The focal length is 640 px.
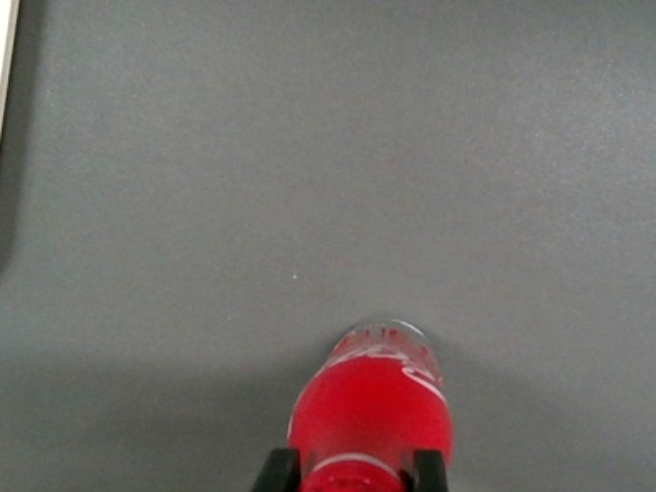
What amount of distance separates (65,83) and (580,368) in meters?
0.287

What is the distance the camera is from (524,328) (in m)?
0.300

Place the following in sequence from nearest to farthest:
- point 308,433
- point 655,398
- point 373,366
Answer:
1. point 308,433
2. point 373,366
3. point 655,398

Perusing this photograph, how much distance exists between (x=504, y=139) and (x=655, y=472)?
17.8 centimetres

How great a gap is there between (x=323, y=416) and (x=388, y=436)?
0.068ft

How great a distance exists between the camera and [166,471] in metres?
0.320

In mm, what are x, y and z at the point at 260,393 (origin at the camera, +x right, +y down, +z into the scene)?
(-32, 72, 315)

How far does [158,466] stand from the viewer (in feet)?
1.052

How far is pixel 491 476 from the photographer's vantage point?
0.301 m

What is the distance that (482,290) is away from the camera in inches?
11.91

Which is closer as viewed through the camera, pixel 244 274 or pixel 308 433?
pixel 308 433

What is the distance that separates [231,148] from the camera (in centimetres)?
31.7

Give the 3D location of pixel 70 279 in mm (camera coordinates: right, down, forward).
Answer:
(-126, 17, 326)

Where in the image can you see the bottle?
[366, 405]

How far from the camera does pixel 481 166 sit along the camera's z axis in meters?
0.303

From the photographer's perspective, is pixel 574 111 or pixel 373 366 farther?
pixel 574 111

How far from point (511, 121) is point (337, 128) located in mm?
84

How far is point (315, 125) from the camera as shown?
1.025 ft
